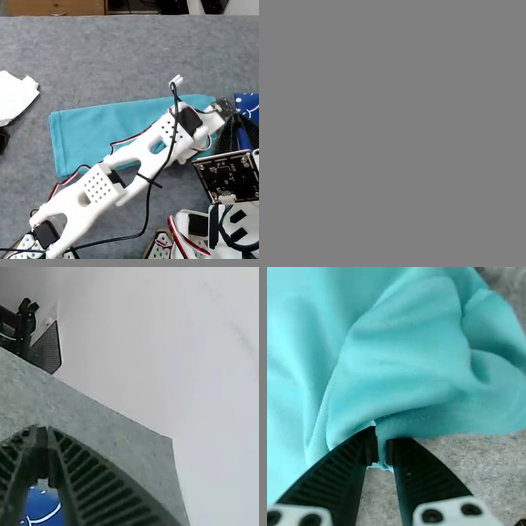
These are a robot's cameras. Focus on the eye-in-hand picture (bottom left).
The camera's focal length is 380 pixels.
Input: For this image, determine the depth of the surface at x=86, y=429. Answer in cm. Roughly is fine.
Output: 64 centimetres
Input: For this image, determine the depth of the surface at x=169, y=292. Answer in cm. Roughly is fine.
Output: 105 centimetres
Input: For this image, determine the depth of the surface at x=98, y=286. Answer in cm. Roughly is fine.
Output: 143 centimetres
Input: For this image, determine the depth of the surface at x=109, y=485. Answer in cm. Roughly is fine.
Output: 10 centimetres
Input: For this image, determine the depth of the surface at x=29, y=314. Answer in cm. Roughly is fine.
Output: 181 centimetres
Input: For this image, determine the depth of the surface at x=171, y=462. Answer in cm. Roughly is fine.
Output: 76 centimetres
